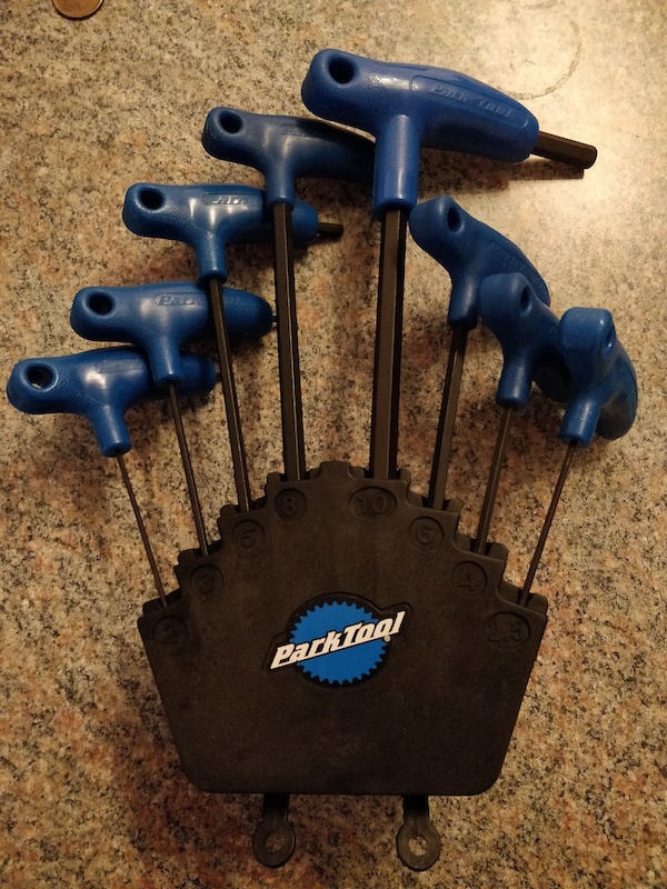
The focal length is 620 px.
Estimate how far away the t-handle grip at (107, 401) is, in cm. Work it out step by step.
Endpoints: (6, 383), (215, 383)
True span ≈ 9.0 cm
Apparent span = 215 - 6 = 209 px
Distance from the camera = focal length * true span / apparent span = 620 * 9.0 / 209 = 26.7 cm
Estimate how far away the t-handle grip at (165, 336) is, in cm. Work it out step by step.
Endpoints: (74, 330), (273, 318)
True span ≈ 8.8 cm
Apparent span = sqrt((273 - 74)^2 + (330 - 318)^2) = 199 px
Distance from the camera = focal length * true span / apparent span = 620 * 8.8 / 199 = 27.4 cm
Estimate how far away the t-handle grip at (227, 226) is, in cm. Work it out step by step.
Endpoints: (125, 226), (319, 228)
True span ≈ 8.9 cm
Apparent span = sqrt((319 - 125)^2 + (228 - 226)^2) = 194 px
Distance from the camera = focal length * true span / apparent span = 620 * 8.9 / 194 = 28.4 cm
